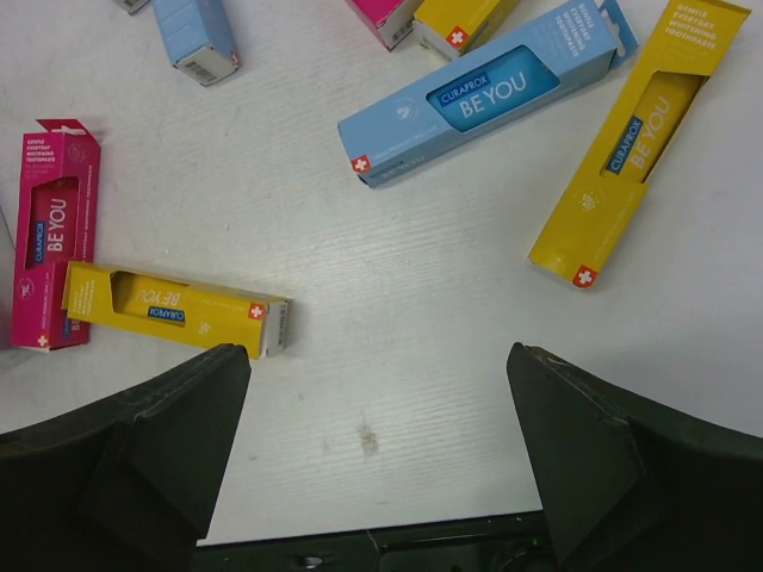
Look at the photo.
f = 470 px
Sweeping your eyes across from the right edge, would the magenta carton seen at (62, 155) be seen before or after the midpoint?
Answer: After.
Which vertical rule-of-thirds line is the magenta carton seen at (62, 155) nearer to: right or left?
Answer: Left.
